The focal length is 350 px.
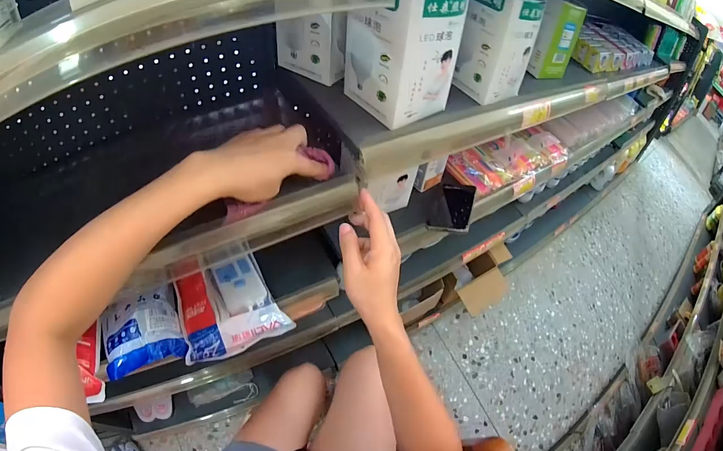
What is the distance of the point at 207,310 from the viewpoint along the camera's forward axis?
0.49 metres

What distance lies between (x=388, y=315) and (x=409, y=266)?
1.838ft

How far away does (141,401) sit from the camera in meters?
0.81

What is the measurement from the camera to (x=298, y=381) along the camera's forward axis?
2.356 feet

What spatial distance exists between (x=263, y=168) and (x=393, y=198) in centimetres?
33.2

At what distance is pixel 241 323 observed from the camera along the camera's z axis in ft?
1.62

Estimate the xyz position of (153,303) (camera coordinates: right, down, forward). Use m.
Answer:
(-0.326, 0.129, 0.471)

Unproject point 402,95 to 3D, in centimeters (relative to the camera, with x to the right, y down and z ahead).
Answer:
(5.0, -14.7, 37.4)

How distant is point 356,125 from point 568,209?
5.138 ft

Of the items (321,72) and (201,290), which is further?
(201,290)

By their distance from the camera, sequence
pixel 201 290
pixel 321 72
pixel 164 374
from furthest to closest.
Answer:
pixel 164 374 → pixel 201 290 → pixel 321 72

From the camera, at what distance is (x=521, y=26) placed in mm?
374

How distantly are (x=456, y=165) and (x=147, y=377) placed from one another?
0.83 metres

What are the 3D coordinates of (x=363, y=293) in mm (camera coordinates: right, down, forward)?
(3, 74, 376)

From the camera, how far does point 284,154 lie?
1.103 feet

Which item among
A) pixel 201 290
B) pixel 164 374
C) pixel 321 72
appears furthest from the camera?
pixel 164 374

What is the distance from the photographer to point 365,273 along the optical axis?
375mm

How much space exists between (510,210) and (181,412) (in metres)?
1.22

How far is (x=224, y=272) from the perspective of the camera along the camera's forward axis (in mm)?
546

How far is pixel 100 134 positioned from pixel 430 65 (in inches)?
19.90

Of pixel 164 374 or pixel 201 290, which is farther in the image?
pixel 164 374

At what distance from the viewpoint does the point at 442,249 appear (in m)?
0.93
